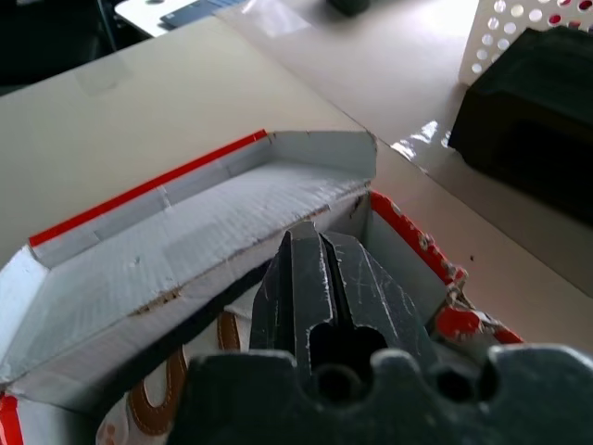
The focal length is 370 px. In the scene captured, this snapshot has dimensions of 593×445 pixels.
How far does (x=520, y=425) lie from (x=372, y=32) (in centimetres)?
46.5

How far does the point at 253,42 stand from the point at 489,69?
0.911 ft

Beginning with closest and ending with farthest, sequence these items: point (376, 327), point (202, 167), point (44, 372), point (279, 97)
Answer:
point (376, 327) < point (44, 372) < point (202, 167) < point (279, 97)

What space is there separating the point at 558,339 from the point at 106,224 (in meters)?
0.279

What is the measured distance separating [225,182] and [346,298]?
19.7cm

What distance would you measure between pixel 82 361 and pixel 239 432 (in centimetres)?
13.2

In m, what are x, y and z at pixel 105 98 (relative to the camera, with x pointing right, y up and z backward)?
(-0.202, 0.134, -0.393)

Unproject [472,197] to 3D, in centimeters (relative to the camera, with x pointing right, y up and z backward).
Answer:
(13.6, 1.8, -27.4)

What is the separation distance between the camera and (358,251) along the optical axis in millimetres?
81

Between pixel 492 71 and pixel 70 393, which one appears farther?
pixel 492 71

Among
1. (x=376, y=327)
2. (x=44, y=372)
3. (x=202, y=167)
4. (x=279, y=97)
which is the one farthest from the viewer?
(x=279, y=97)

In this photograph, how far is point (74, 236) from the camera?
0.226 meters

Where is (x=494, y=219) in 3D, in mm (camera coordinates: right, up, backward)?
(146, 2, -261)

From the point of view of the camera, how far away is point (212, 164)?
0.251 meters

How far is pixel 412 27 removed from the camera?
0.434m

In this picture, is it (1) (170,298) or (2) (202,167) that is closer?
(1) (170,298)

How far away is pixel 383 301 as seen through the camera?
6.8cm

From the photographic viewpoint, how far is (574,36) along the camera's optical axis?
0.879 feet

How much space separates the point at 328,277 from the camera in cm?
7.2

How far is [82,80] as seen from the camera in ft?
1.371

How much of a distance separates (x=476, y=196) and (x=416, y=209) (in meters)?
0.049

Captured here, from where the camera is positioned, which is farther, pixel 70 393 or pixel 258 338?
pixel 70 393

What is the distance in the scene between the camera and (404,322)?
2.53 inches
